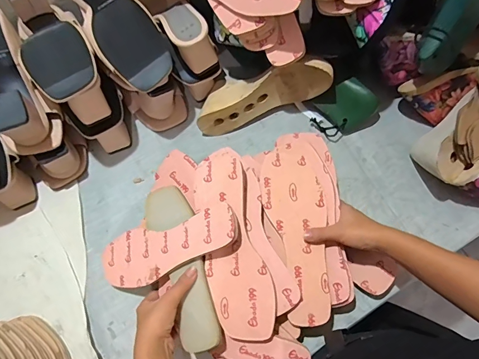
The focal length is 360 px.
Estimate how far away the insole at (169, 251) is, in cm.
50.1
